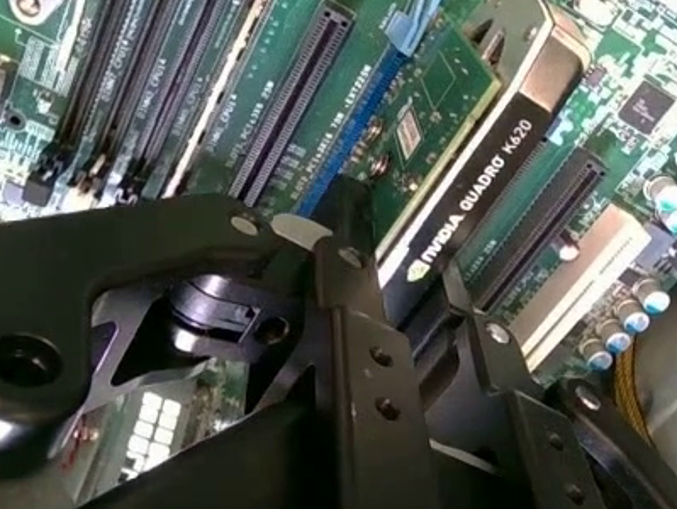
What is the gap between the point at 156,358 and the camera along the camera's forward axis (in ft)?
0.337

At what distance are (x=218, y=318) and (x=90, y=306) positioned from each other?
1.17 inches

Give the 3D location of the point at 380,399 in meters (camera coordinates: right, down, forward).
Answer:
(0.005, 0.018, 0.083)

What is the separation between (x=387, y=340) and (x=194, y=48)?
4.24 inches

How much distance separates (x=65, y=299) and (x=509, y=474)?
5.9cm

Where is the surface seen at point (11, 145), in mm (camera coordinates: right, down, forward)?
(-89, -30, 184)

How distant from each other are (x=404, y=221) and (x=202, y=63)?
7.9 centimetres

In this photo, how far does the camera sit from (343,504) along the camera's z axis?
0.066m

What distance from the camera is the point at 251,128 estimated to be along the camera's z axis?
18.3 centimetres

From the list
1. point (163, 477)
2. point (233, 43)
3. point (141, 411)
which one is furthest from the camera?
point (141, 411)

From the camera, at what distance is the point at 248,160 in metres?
0.185

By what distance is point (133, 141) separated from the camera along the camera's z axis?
7.19 inches

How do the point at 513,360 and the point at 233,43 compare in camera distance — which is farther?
the point at 233,43

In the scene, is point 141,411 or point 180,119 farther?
point 141,411

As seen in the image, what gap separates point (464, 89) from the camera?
0.405 ft

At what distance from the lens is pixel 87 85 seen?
0.175 meters

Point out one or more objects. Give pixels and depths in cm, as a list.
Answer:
- gpu [479, 146]: 11.8 cm

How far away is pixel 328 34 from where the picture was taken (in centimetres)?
16.2
